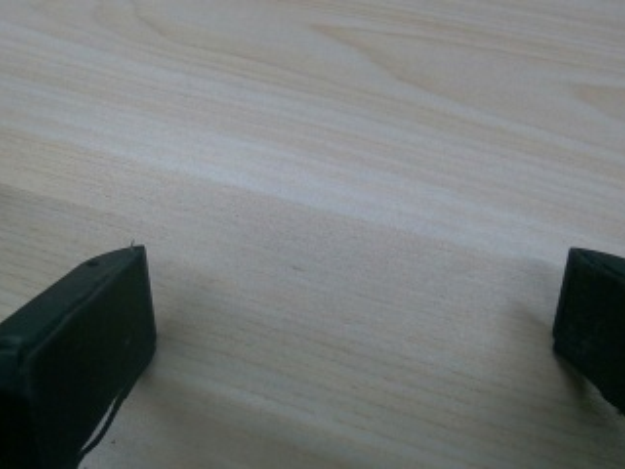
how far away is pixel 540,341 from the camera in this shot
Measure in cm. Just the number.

9.8

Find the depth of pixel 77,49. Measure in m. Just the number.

0.143

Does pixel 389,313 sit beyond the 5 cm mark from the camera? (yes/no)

yes

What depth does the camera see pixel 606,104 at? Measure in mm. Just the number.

131

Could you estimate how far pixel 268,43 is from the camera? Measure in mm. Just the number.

144

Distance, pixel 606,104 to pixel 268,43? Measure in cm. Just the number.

11.0

